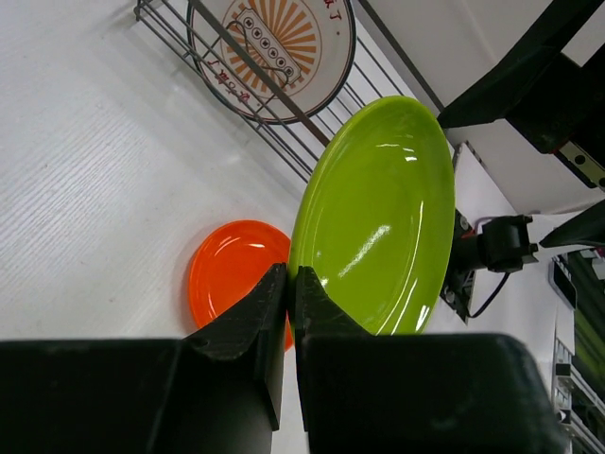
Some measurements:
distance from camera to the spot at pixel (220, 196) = 411 millimeters.
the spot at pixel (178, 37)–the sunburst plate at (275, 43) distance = 116 millimeters.
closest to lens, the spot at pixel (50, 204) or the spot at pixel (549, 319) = The spot at pixel (50, 204).
